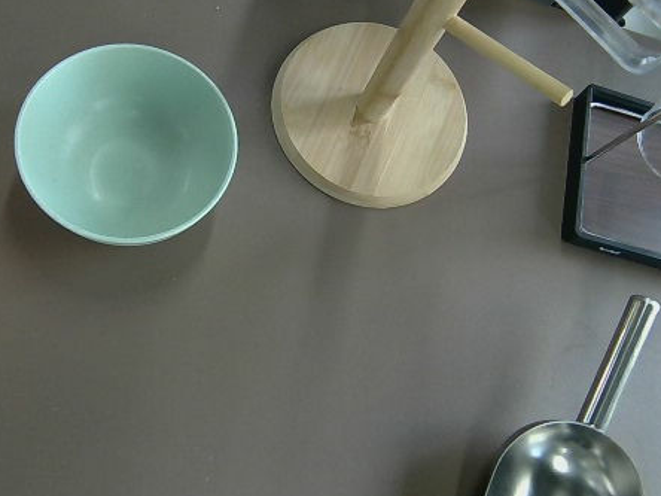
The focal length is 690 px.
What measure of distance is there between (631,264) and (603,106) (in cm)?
12.8

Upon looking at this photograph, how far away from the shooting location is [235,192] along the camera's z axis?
1.575 feet

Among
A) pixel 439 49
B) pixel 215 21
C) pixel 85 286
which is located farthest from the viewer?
pixel 439 49

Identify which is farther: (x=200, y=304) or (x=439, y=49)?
(x=439, y=49)

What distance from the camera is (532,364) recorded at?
0.498 metres

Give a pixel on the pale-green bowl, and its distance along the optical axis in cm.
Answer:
(128,145), 46.0 cm

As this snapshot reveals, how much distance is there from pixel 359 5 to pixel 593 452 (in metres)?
0.365

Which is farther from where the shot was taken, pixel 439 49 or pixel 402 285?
pixel 439 49

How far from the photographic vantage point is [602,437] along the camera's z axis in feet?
1.455

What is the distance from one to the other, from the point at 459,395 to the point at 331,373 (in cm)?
9.0

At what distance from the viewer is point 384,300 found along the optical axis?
1.591ft

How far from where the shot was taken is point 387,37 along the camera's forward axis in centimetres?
53.1

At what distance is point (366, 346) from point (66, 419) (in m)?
0.198

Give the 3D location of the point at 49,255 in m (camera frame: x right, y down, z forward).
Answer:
(-0.183, 0.005, 0.438)

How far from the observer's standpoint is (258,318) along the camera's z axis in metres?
0.460

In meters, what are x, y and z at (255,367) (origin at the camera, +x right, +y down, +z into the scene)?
(-0.049, 0.078, 0.450)

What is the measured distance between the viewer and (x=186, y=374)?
438 mm

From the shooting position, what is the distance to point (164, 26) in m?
0.503
